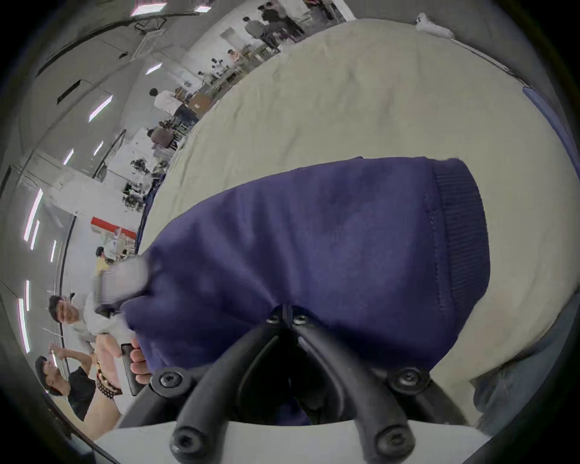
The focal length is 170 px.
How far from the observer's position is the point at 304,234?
120 millimetres

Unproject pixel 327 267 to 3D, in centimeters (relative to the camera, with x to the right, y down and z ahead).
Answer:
(2.4, 2.2, 10.7)

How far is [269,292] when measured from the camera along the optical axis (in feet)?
0.400

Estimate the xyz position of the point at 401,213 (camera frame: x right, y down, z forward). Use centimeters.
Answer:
(6.9, -1.2, 9.2)

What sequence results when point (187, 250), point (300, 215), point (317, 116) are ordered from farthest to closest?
1. point (317, 116)
2. point (187, 250)
3. point (300, 215)

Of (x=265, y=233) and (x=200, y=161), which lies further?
(x=200, y=161)

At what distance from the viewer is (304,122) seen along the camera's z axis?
0.624 feet

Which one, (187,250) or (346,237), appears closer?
(346,237)

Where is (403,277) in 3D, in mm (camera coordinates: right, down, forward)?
(66, 26, 83)

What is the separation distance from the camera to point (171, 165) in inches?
32.88

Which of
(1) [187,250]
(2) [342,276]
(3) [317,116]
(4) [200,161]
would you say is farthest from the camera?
(4) [200,161]

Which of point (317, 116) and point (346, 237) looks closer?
point (346, 237)

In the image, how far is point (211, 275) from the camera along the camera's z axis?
0.140m

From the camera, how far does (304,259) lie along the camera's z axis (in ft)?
0.382

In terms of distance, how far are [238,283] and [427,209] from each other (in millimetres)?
149

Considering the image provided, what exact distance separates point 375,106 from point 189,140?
92.7 cm

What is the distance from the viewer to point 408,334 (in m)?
0.072

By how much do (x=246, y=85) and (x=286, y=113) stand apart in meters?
0.501

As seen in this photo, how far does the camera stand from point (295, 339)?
78mm

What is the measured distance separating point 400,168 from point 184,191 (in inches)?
18.79

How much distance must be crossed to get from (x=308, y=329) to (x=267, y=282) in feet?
0.184

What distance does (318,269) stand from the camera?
0.110m

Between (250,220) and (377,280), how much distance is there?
105 millimetres
